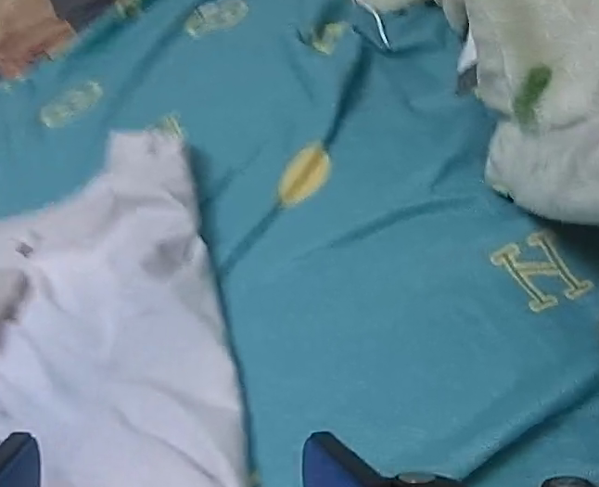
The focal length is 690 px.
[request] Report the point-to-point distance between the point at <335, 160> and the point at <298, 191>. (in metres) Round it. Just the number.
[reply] 0.04
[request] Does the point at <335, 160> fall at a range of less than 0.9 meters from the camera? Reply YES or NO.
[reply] YES
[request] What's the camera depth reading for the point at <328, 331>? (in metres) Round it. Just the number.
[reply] 0.37
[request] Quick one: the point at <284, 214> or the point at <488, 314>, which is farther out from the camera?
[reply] point at <284, 214>
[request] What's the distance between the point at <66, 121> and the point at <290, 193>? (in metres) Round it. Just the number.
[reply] 0.34
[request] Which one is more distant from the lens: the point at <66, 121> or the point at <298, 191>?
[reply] point at <66, 121>
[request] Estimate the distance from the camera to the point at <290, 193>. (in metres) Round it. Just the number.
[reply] 0.46
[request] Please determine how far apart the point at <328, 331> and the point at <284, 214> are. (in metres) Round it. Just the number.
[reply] 0.11
